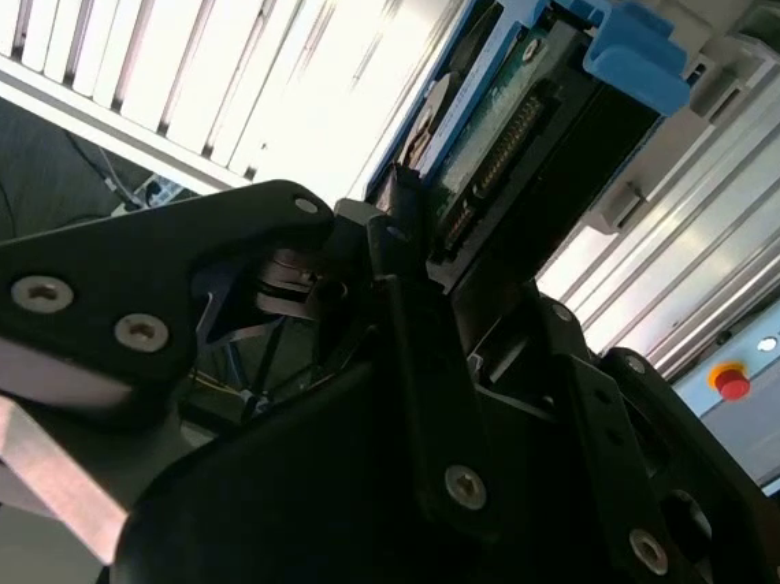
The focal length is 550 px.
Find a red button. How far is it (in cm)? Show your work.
Position in the image: (734, 386)
Edges: (720, 373), (744, 397)
Span in pixels = √((744 - 720)² + (397 - 373)²) = 34 px
Real span ≈ 3.2 cm
Depth = focal length · real span / span in pixels = 550 · 3.2 / 34 = 51.8 cm
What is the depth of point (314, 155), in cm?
46.9
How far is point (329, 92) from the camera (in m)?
0.44
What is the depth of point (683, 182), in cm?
47.1
